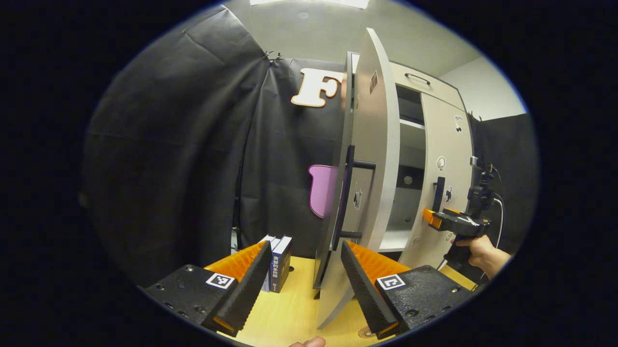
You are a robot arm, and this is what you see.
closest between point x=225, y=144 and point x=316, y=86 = Point x=225, y=144
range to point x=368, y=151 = 20.3 cm
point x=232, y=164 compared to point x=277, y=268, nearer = Point x=277, y=268
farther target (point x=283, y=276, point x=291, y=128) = Point x=291, y=128
